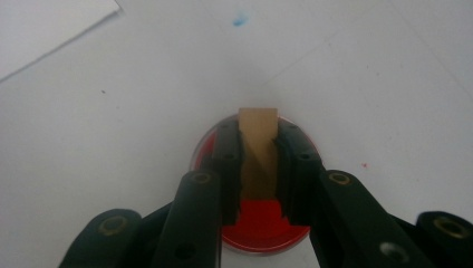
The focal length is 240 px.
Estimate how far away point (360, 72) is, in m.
0.17
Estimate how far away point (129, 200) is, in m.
0.13
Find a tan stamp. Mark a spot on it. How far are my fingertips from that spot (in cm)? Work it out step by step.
Where the fingertips would meet: at (255, 152), depth ≈ 11.2 cm
Tan stamp: at (257, 146), depth ≈ 9.8 cm
Ahead = object depth - fingertip depth = 9.8 - 11.2 = -1.4 cm
Right of the fingertips ≈ 0.0 cm
Down from the fingertips ≈ -0.3 cm
Total distance = √(ahead² + right² + down²) = √((-1.4)² + 0.0² + (-0.3)²) = 1.4 cm
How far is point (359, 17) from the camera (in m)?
0.18
